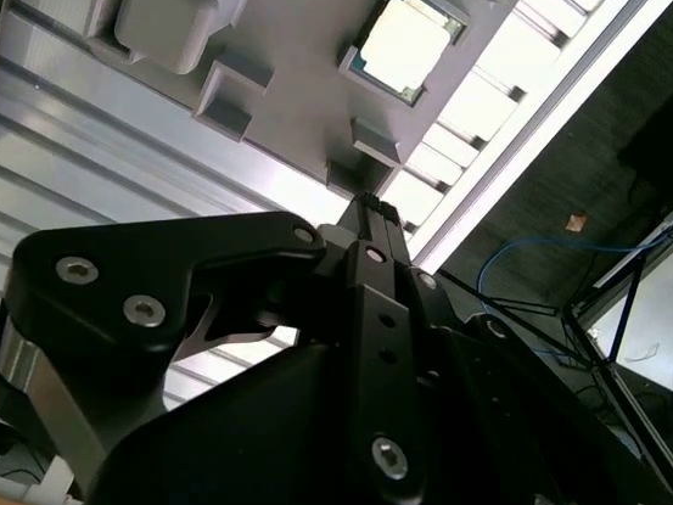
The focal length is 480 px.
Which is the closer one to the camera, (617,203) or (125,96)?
(125,96)

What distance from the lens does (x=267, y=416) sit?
7.1 centimetres

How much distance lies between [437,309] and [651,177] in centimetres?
126.2

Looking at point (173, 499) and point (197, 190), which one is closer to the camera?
point (173, 499)

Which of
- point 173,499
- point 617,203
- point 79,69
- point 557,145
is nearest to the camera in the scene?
point 173,499

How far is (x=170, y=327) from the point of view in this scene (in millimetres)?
75

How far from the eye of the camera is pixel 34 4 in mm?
291

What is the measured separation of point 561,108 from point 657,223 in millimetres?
929

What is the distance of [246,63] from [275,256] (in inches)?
8.92

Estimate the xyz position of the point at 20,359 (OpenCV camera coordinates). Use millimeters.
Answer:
(-52, 18, 77)

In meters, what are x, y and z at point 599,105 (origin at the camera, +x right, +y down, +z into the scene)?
(0.639, -0.358, 1.180)

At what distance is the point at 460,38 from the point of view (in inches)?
11.33

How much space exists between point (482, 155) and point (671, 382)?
5.022 feet

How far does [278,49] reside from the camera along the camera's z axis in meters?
0.30

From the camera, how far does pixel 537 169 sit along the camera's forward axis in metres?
1.27

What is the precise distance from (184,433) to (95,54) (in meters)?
0.31

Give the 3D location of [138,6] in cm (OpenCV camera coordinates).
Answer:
(-6.8, -8.5, 16.3)

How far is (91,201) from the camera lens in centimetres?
36.2

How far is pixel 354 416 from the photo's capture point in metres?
0.07

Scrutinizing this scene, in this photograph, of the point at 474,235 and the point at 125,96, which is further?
the point at 474,235

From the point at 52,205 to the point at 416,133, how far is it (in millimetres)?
279

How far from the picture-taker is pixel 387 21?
0.28 meters

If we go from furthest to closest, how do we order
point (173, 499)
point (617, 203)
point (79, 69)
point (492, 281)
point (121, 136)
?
point (492, 281)
point (617, 203)
point (121, 136)
point (79, 69)
point (173, 499)
